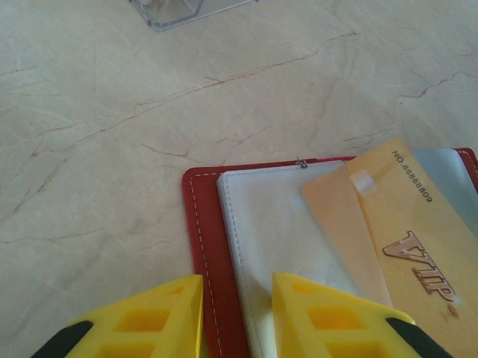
* **hand lateral shift for the red card holder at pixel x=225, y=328:** 4 millimetres left.
* **Wrist image vertical direction from the gripper's centerline for the red card holder:** Down.
